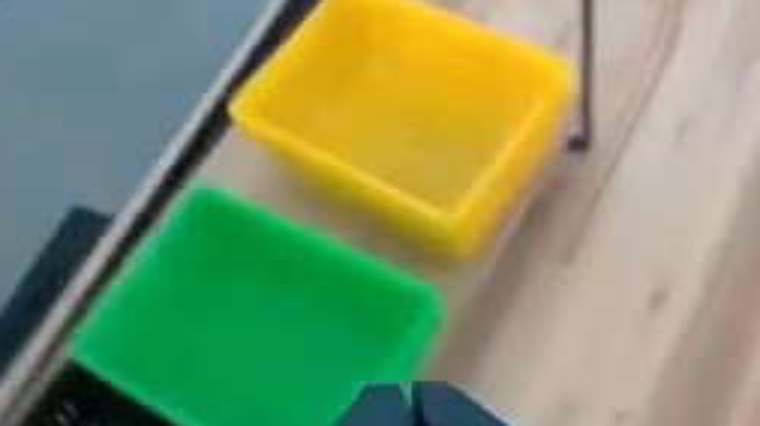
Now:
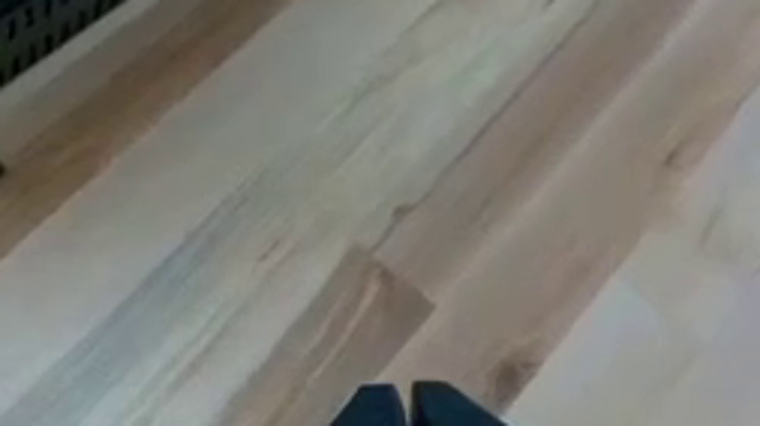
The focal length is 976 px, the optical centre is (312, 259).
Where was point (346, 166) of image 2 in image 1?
out of view
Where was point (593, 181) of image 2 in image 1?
out of view
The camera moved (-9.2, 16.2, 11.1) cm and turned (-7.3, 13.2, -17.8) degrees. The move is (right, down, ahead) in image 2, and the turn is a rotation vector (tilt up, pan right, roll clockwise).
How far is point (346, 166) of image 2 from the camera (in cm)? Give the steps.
In image 1: out of view, so can't triangulate
Depth by eye: about 39.0 cm
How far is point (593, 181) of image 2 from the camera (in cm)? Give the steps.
In image 1: out of view, so can't triangulate
Depth by eye: about 40.0 cm
